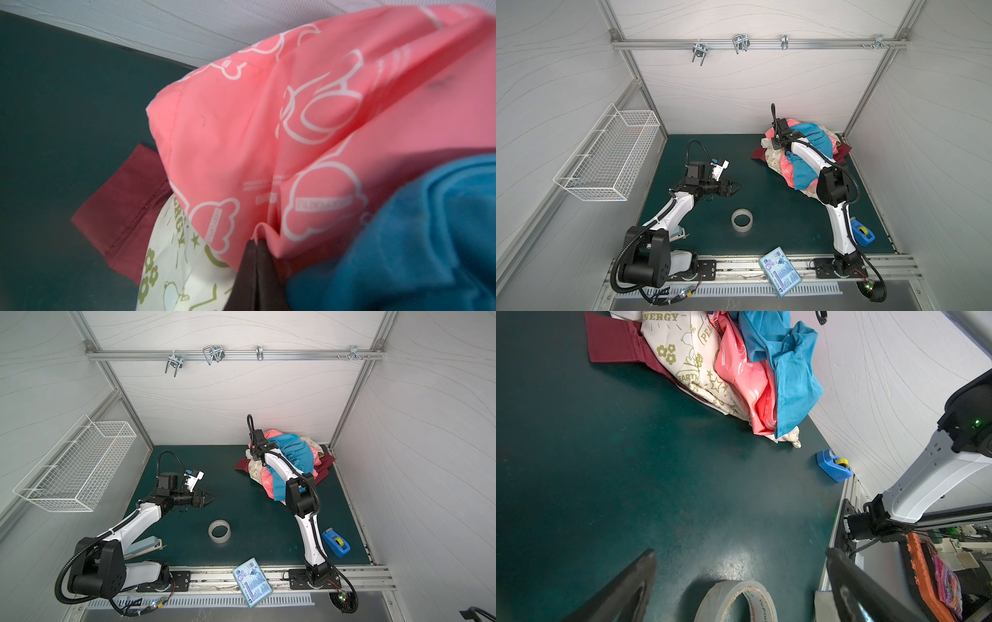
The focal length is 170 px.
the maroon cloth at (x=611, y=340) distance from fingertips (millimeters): 344
